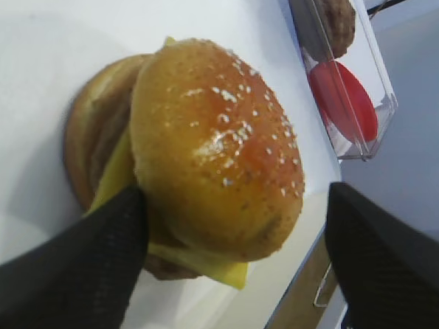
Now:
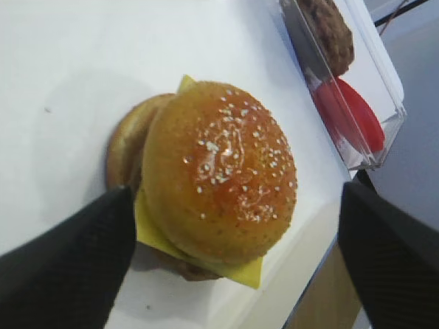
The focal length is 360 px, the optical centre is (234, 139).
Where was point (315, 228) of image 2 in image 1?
[301, 220]
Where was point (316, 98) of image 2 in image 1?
[311, 79]
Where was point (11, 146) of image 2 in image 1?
out of view
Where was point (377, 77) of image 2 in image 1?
[372, 65]
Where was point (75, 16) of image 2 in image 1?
out of view
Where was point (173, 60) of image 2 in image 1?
[158, 15]
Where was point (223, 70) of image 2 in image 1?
[215, 35]
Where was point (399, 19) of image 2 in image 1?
[386, 12]
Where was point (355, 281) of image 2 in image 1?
on the gripper
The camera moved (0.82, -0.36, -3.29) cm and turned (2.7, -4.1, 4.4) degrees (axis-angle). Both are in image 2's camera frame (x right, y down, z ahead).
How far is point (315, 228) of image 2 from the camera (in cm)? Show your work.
In image 1: (301, 220)
Lens distortion: small
Without the rotation = (301, 220) rotated by (-2.7, 4.1, -4.4) degrees = (336, 233)
Disparity in x = 336 - 315 = 21 px
Pixels from centre = 336 - 234 = 102 px
Depth = (focal length × move right - pixels from centre × move ahead) / disparity = (360 × 0.82 - 102 × (-3.29)) / 21 = (295.2 - (-335.58)) / 21 = 630.78 / 21 = 30.0 cm
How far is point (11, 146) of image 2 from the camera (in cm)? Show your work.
In image 1: out of view, so can't triangulate
Depth ≈ 16.0 cm
